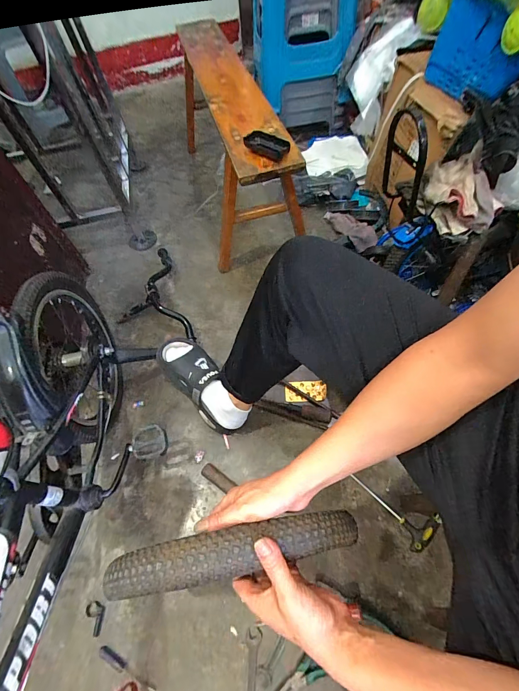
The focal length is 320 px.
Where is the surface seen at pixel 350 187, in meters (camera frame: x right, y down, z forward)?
(0.341, -0.593, 1.202)

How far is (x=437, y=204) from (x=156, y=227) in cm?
95.4

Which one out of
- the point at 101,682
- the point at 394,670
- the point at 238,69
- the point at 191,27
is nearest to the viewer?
the point at 394,670

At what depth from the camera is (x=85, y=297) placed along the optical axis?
2.635 ft

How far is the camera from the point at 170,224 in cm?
123.9

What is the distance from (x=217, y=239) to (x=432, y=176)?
751mm

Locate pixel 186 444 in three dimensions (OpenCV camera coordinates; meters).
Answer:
(-0.184, 0.250, 0.805)

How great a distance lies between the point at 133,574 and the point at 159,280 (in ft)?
2.87

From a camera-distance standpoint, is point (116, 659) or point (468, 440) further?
point (116, 659)

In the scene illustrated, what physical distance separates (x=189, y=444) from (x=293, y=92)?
124.3cm

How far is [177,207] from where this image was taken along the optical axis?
127.1cm

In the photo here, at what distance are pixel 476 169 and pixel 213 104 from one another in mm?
664

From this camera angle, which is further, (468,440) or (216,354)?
(216,354)

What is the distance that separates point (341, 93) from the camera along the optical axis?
1099mm

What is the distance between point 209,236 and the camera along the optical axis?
3.996 feet

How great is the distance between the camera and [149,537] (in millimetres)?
714

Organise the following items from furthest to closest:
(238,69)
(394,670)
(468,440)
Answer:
1. (238,69)
2. (468,440)
3. (394,670)

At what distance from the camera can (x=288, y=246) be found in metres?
0.44

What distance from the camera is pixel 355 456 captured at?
368mm

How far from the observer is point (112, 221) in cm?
114.8

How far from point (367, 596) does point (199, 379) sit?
549mm

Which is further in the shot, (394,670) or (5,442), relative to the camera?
(5,442)

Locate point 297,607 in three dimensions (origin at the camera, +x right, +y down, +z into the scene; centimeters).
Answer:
(4.0, 27.4, 33.4)
